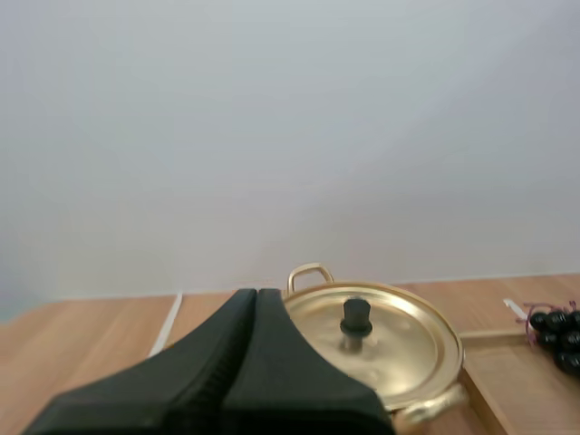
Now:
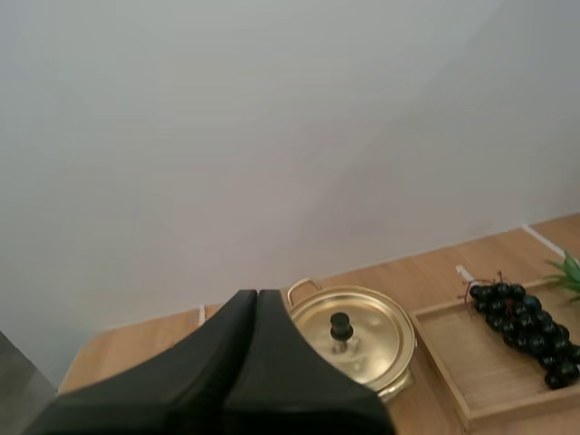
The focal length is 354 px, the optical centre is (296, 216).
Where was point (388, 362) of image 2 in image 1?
[420, 375]
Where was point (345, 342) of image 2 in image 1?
[360, 340]
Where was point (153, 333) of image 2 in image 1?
[114, 311]
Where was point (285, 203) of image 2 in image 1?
[306, 178]
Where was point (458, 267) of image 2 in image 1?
[506, 301]
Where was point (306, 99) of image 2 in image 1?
[354, 52]
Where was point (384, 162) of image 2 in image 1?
[431, 151]
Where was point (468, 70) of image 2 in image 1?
[547, 55]
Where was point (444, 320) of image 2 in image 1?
[492, 353]
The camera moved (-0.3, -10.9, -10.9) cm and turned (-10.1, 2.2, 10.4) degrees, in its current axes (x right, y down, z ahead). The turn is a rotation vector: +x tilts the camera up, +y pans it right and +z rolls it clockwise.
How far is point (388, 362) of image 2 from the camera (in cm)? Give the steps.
Same point in image 1: (420, 375)
Lens distortion: small
With the camera's turn undone = (420, 375) rotated by (10.1, -2.2, -10.4) degrees = (418, 282)
Shift in y = 282 - 362 = -80 px
Pixels from centre = 282 - 216 = 66 px
Depth = (focal length * move down - pixels from centre * move ahead) / shift = (354 * (-10.9) - 66 * (-10.9)) / (-80) = (-3858.6 - (-719.4)) / (-80) = -3139.2 / (-80) = 39.2 cm
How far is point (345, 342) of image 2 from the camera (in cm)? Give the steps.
Same point in image 1: (360, 340)
Lens distortion: small
With the camera's turn undone = (360, 340) rotated by (10.1, -2.2, -10.4) degrees = (359, 262)
Shift in y = 262 - 342 = -80 px
Pixels from centre = 262 - 216 = 46 px
Depth = (focal length * move down - pixels from centre * move ahead) / shift = (354 * (-10.9) - 46 * (-10.9)) / (-80) = (-3858.6 - (-501.4)) / (-80) = -3357.2 / (-80) = 42.0 cm
